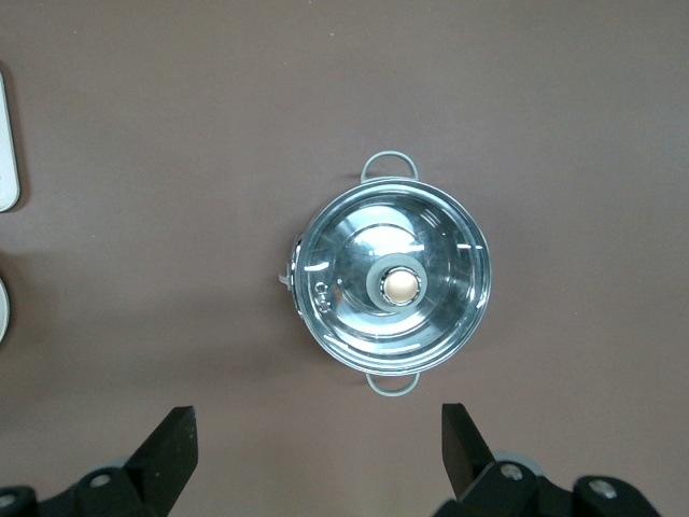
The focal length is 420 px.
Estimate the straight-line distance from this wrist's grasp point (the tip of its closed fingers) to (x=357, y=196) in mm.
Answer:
377

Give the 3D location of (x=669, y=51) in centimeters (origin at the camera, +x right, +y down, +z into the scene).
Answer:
(49.6, -32.2, 63.8)

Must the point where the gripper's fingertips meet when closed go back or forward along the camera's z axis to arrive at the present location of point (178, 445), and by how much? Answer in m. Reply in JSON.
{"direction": "back", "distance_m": 0.032}

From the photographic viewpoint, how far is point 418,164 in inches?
24.97

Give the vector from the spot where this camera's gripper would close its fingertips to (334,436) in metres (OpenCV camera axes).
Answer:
(-0.010, 0.222, 0.500)

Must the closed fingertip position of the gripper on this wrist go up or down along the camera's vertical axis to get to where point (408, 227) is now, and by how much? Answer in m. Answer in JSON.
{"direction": "up", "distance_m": 0.107}

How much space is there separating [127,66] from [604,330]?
840 millimetres

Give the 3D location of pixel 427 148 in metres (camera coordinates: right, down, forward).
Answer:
(0.123, -0.170, 0.632)

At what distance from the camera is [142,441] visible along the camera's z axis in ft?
2.123

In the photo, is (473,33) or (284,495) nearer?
(473,33)

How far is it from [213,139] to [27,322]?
0.395 metres

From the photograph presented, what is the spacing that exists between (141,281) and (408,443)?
490 mm

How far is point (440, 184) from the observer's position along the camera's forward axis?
0.638m

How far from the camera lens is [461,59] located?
0.624 metres

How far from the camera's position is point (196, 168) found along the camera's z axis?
0.617 metres

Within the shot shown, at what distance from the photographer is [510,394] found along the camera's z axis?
2.208 ft

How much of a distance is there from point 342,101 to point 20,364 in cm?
63.0

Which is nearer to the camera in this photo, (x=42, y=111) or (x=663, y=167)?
(x=42, y=111)

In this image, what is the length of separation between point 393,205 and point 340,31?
0.899 ft

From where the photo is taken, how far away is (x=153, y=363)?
2.096ft

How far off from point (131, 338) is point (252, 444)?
24.9cm

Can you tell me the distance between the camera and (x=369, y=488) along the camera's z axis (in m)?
0.675

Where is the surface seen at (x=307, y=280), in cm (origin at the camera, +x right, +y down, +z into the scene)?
(-5.1, 2.6, 53.7)

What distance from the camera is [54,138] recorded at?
23.71 inches

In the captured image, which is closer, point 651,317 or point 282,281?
point 282,281
